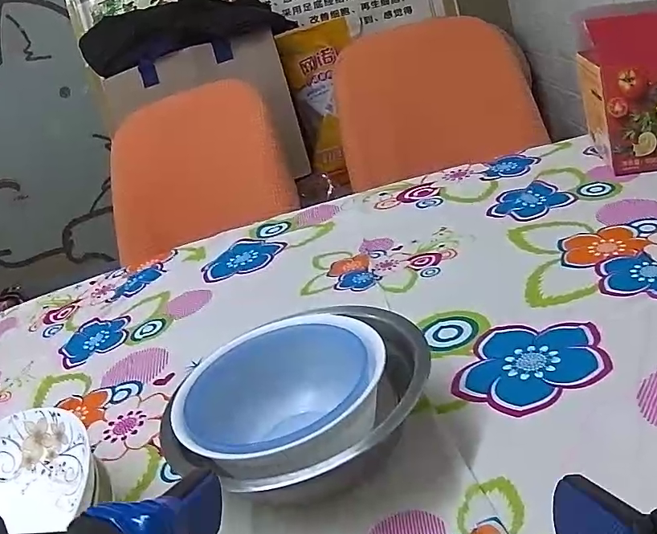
Of the point at (x=220, y=280) and the point at (x=425, y=262), the camera is closer to the point at (x=425, y=262).
Checking the point at (x=75, y=34) against the point at (x=406, y=135), the farther from the camera turns out to be the point at (x=75, y=34).
The point at (x=616, y=96) sits deeper in the scene than the point at (x=526, y=514), by 10.4 inches.
The actual distance between the point at (x=408, y=2) and the point at (x=425, y=262) is close to 46.4 inches.
The point at (x=408, y=2) has a depth from the camera of 56.5 inches.
The point at (x=406, y=135) lies at a distance from the point at (x=220, y=280) of about 24.2 inches.
The real-world distance between the point at (x=526, y=514) and the point at (x=616, y=96) is approximately 16.5 inches.
